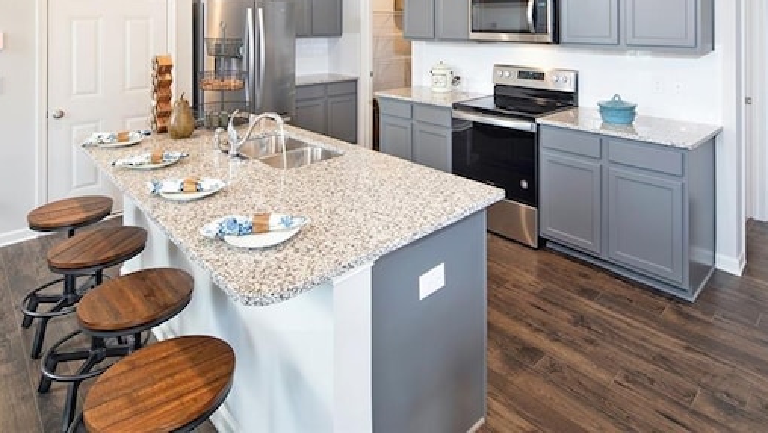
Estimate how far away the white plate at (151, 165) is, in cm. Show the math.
Edge pixels: (114, 165), (174, 164)
Real size ≈ 25.6 cm
Apparent size = √((174 − 114)² + (165 − 164)²) = 60 px
Focal length ≈ 540 px
Depth = focal length × real size ÷ apparent size = 540 × 25.6 ÷ 60 = 230.4 cm
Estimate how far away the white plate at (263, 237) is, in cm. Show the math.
Edge pixels: (224, 241), (301, 231)
Real size ≈ 21.8 cm
Apparent size = √((301 − 224)² + (241 − 231)²) = 78 px
Depth = focal length × real size ÷ apparent size = 540 × 21.8 ÷ 78 = 150.9 cm
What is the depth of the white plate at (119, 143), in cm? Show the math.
Edge pixels: (96, 144), (142, 142)
Real size ≈ 23.3 cm
Apparent size = √((142 − 96)² + (144 − 142)²) = 46 px
Depth = focal length × real size ÷ apparent size = 540 × 23.3 ÷ 46 = 273.5 cm
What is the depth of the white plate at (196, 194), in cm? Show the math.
Edge pixels: (159, 196), (224, 187)
Real size ≈ 23.3 cm
Apparent size = √((224 − 159)² + (196 − 187)²) = 66 px
Depth = focal length × real size ÷ apparent size = 540 × 23.3 ÷ 66 = 190.6 cm
